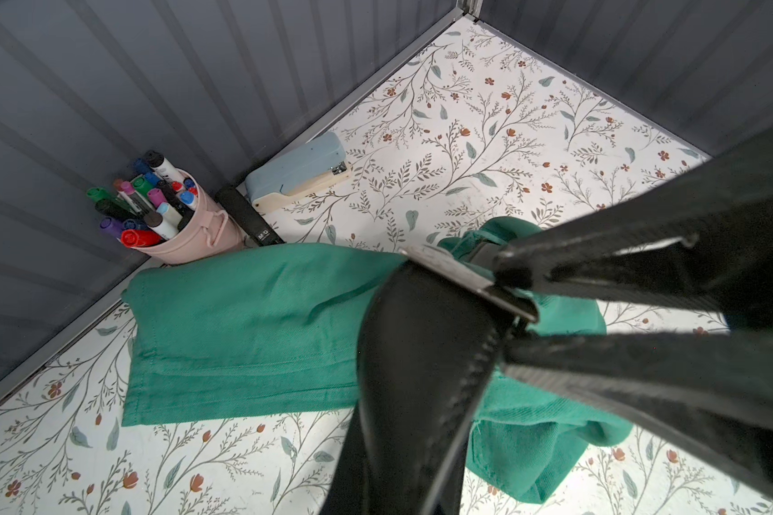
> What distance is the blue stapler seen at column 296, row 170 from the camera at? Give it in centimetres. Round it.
That's 42cm.
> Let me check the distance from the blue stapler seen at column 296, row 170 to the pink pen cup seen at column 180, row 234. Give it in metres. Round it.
I'd say 0.16m.
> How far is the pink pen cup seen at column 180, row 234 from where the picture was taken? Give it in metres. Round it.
About 0.32m.
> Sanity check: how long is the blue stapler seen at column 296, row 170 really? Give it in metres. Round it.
It comes to about 0.15m.
